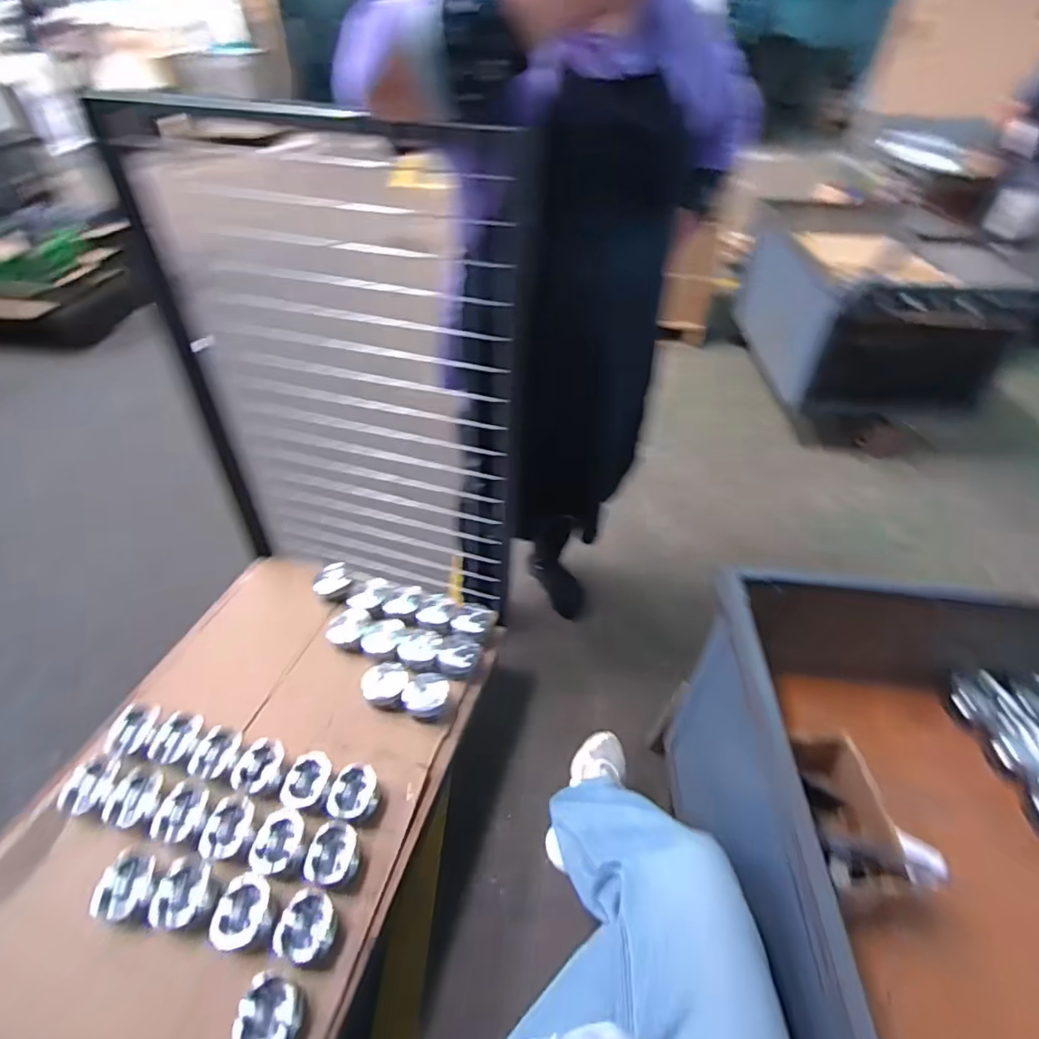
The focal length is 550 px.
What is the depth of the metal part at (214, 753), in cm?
103.4
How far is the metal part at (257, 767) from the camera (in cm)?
103.5
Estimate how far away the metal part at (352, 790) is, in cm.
100.9
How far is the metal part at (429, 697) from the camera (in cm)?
115.3
